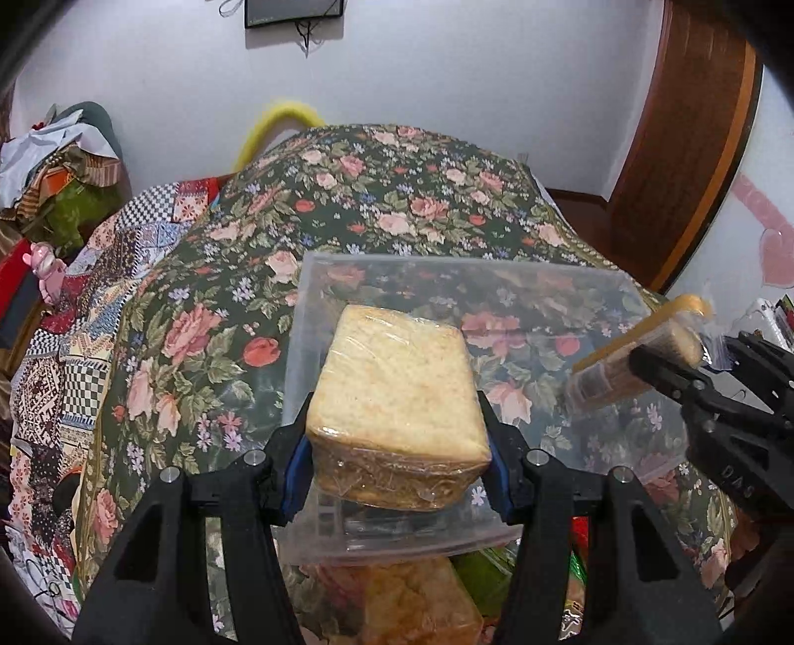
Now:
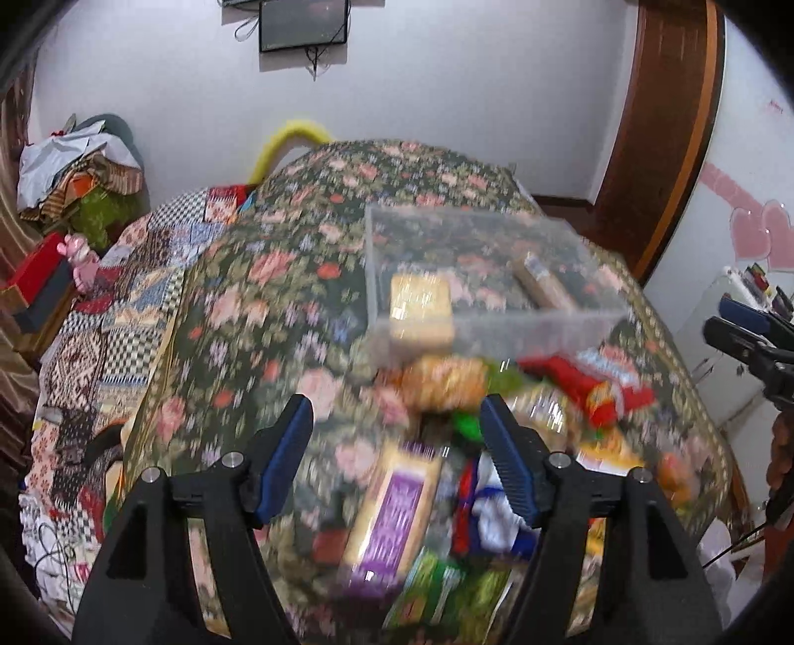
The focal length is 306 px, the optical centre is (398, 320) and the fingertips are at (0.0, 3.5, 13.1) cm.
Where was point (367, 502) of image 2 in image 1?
out of view
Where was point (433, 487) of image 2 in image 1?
out of view
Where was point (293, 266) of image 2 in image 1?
[215, 337]
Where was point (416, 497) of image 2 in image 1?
out of view
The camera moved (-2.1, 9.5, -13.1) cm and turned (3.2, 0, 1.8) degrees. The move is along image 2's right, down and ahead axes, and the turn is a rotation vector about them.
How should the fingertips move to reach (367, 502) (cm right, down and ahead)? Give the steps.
Same point in image 1: out of view, so can't triangulate
Estimated depth ≈ 17.3 cm
Right of the camera ≈ -2.1 cm
Down from the camera ≈ 11.8 cm
Offset = (right, down, depth) - fingertips = (-2.1, 11.8, 17.3) - (0.0, 3.5, 13.1) = (-2.1, 8.3, 4.2) cm
Between the fingers? no
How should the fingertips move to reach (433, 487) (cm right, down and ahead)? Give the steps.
Same point in image 1: out of view, so can't triangulate
Estimated depth ≈ 18.3 cm
Right of the camera ≈ 2.3 cm
Down from the camera ≈ 11.3 cm
Offset = (right, down, depth) - fingertips = (2.3, 11.3, 18.3) - (0.0, 3.5, 13.1) = (2.3, 7.8, 5.2) cm
Between the fingers? no
